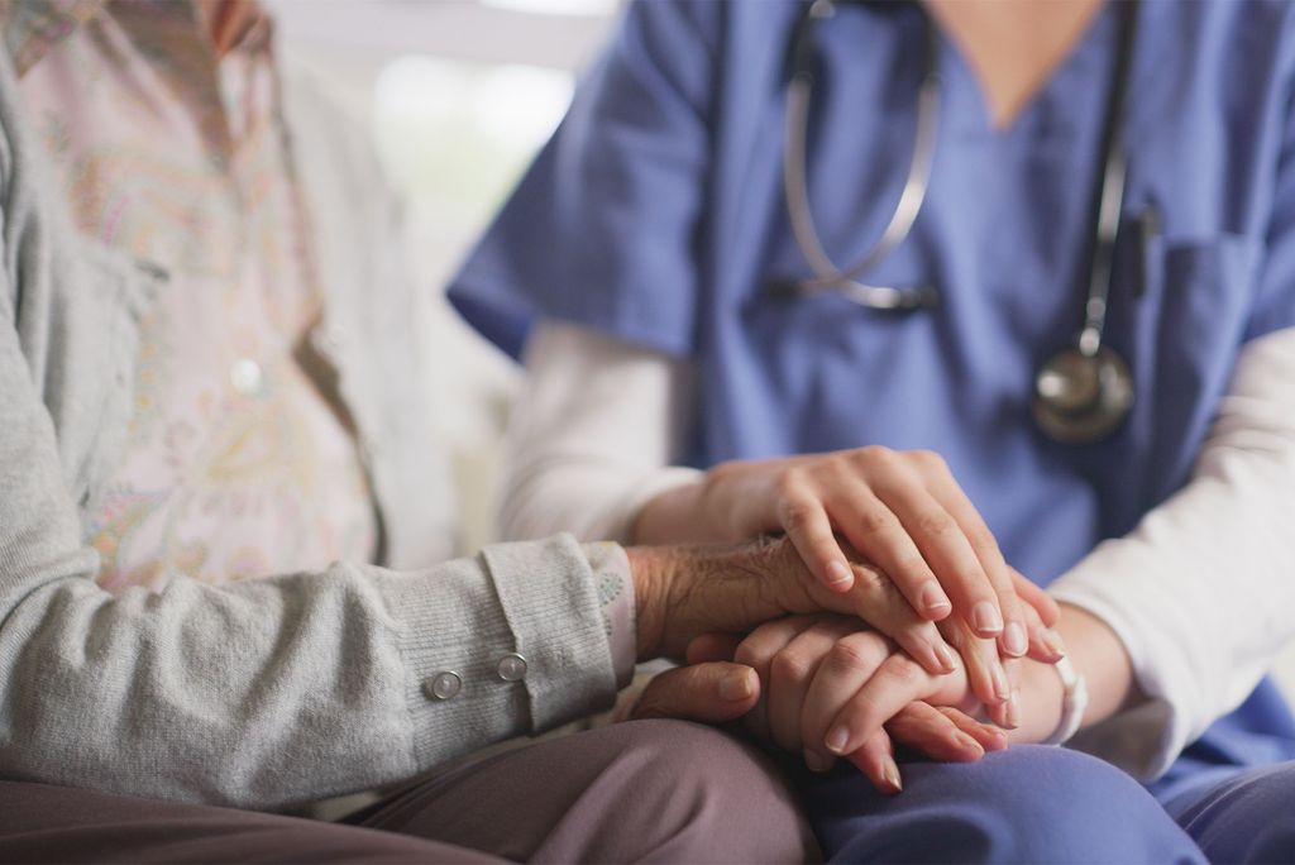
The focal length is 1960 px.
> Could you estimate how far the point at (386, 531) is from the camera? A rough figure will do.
0.85 m
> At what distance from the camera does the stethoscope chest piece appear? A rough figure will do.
0.83 m
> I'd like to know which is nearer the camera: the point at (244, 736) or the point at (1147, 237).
The point at (244, 736)
